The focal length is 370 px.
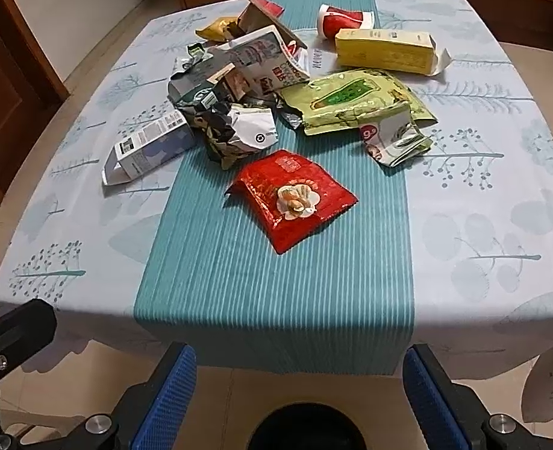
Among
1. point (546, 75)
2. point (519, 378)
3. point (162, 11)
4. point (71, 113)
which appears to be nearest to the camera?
point (519, 378)

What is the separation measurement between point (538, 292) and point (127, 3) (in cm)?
333.4

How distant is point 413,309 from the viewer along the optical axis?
0.25 metres

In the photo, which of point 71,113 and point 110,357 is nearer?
point 110,357

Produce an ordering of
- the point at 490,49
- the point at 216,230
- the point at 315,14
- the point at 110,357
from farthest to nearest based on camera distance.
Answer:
the point at 110,357, the point at 315,14, the point at 490,49, the point at 216,230

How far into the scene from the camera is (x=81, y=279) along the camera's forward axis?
1.068ft

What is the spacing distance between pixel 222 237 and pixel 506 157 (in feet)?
0.93

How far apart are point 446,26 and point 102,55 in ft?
8.46

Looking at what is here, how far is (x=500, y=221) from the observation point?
0.900 ft

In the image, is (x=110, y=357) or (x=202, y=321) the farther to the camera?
(x=110, y=357)

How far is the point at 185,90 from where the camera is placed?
438 mm

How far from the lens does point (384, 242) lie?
28.5 centimetres

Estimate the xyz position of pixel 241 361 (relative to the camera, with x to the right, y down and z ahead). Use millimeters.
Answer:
(-34, 126, 327)

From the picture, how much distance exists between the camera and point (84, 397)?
3.045 feet

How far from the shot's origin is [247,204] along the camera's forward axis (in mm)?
333

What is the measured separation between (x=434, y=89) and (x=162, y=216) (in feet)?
1.08

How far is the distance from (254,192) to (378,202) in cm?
10.6

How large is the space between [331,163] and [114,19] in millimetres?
2966

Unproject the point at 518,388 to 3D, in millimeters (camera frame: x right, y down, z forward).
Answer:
(585, 386, 694)

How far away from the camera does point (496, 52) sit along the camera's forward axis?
41.7cm

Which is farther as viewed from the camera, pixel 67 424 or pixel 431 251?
pixel 67 424

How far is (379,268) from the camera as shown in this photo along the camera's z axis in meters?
0.27

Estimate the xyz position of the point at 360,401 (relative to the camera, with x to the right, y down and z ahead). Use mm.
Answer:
(195, 410, 783)
